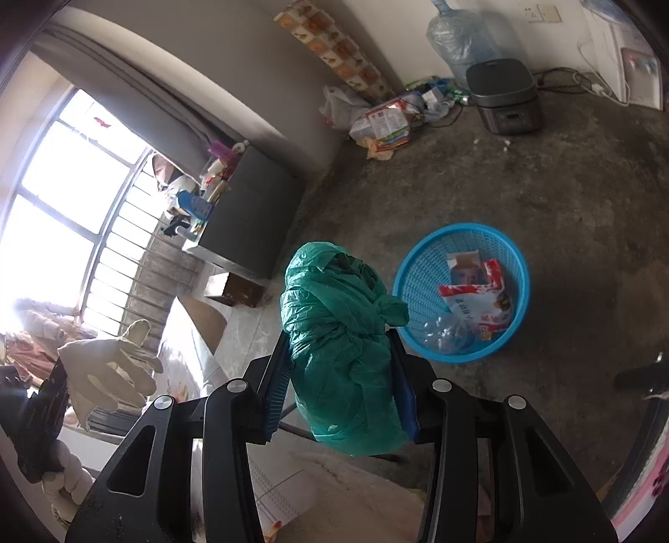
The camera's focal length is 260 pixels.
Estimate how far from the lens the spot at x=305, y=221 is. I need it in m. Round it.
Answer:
1.18 meters.
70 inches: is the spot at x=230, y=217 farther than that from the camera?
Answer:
no
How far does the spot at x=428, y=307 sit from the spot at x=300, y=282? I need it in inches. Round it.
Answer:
The distance is about 18 inches.
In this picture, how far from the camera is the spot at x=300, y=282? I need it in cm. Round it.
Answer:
About 10 centimeters.
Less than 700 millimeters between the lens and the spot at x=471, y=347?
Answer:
yes
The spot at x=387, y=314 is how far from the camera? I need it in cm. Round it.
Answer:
Depth: 11 centimeters.
